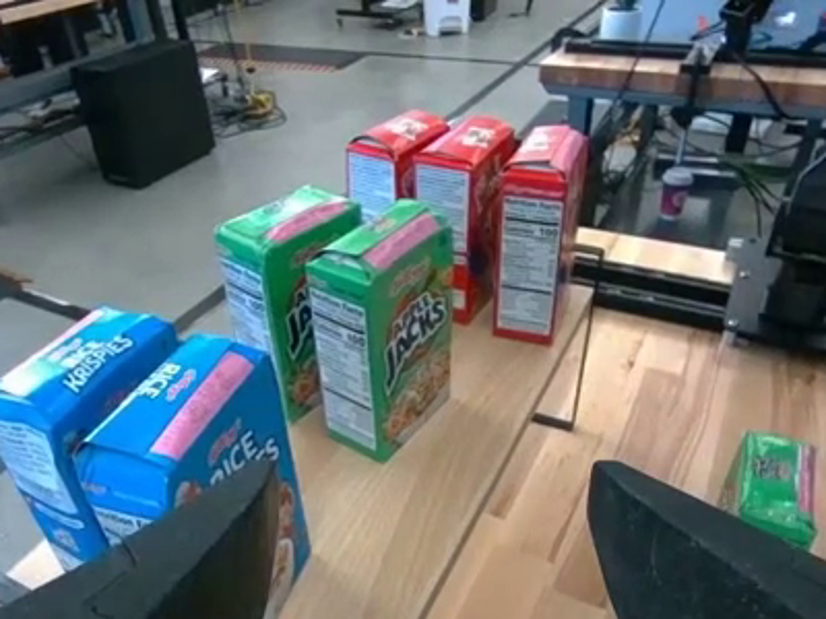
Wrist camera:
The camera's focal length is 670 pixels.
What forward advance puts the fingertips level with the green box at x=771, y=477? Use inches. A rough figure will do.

10 in

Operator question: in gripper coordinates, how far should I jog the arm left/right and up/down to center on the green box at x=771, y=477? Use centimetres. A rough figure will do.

Right by 21 cm, down by 13 cm

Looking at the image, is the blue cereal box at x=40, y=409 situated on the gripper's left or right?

Left

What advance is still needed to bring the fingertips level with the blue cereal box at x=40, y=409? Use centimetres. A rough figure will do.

12 cm

